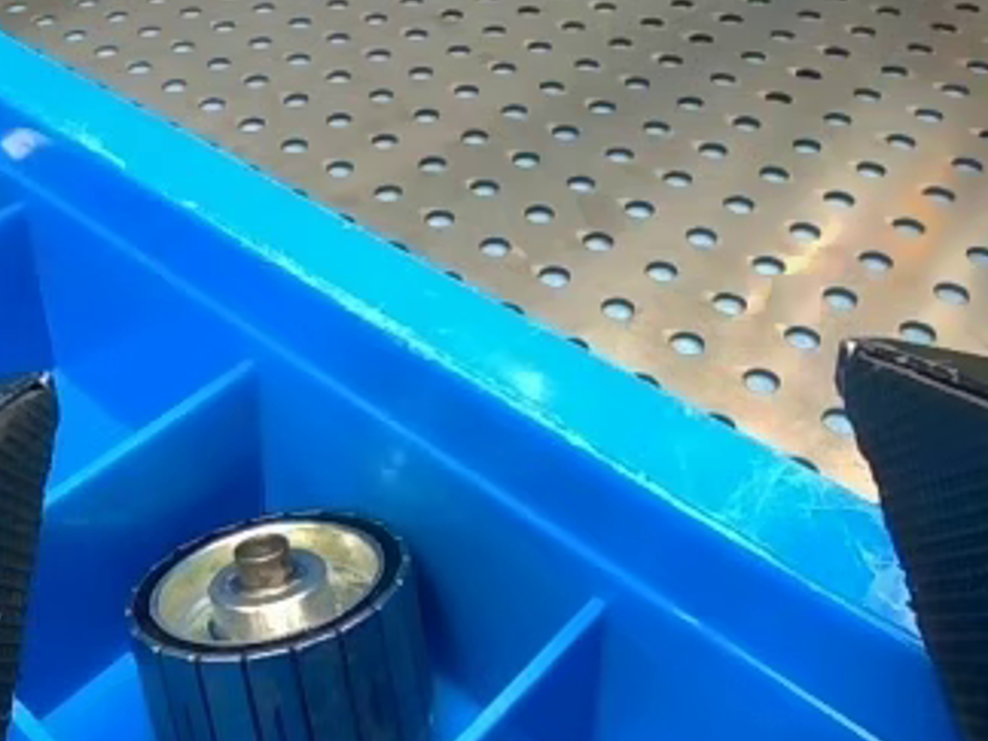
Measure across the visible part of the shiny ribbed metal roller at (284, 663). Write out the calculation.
Real size ≈ 3.4 cm
Opposite edges: (144, 686), (421, 642)
Apparent size = √((421 - 144)² + (686 - 642)²) = 280 px
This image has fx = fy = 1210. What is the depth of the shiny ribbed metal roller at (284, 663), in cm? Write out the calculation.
Distance = focal length × real size / apparent size = 1210 × 3.4 / 280 = 14.7 cm
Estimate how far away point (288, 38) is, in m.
0.359
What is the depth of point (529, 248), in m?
0.269
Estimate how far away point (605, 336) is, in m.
0.245
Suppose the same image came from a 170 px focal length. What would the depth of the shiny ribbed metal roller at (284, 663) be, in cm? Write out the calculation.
Distance = focal length × real size / apparent size = 170 × 3.4 / 280 = 2.1 cm
